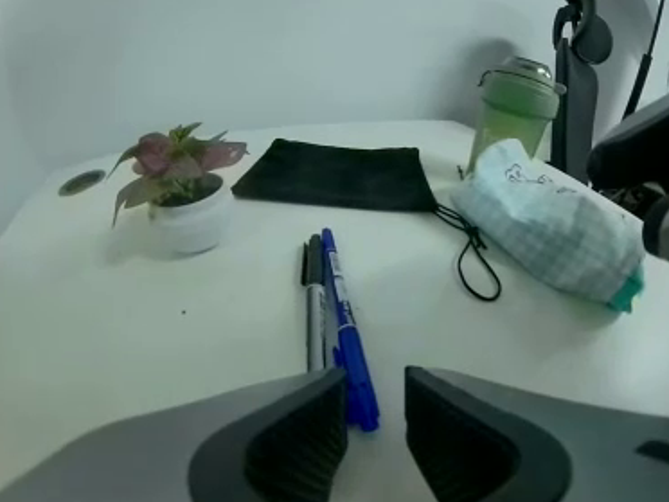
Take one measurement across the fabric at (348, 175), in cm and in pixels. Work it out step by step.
Physical size ~ 19.0 cm
Opposite edges: (250, 169), (424, 181)
Apparent size = sqrt((424 - 250)**2 + (181 - 169)**2) = 174 px
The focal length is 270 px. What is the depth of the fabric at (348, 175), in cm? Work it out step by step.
Distance from the camera = focal length * physical size / apparent size = 270 * 19.0 / 174 = 29.5 cm
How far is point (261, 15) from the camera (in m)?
0.361
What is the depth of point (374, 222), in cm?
23.1
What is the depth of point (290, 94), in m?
0.469
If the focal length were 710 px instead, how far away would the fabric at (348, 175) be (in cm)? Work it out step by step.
Distance from the camera = focal length * physical size / apparent size = 710 * 19.0 / 174 = 77.5 cm
